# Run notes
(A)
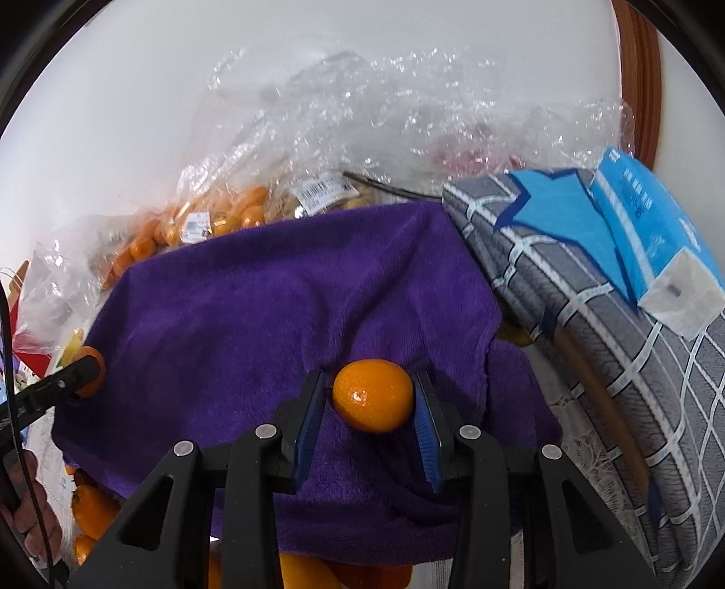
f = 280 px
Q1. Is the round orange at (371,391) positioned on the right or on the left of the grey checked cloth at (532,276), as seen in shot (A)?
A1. left

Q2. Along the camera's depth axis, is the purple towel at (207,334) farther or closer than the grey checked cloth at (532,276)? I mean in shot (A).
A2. farther

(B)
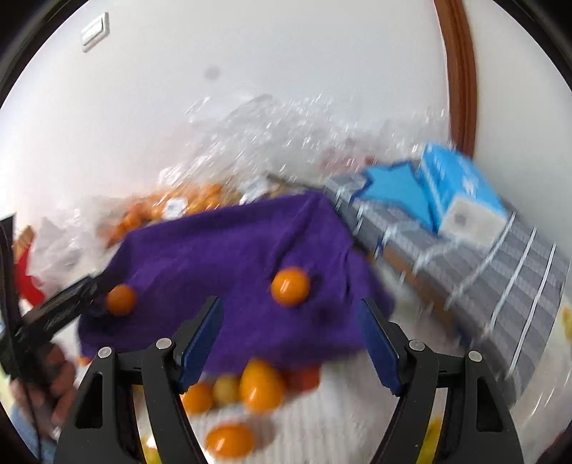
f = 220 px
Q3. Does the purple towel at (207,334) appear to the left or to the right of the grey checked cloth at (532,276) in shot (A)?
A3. left

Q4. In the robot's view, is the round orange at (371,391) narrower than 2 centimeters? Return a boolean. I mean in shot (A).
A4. False

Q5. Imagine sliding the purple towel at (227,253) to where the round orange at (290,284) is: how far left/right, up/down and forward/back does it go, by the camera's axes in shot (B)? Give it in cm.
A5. right: 8.1, then down: 2.3, then back: 8.3

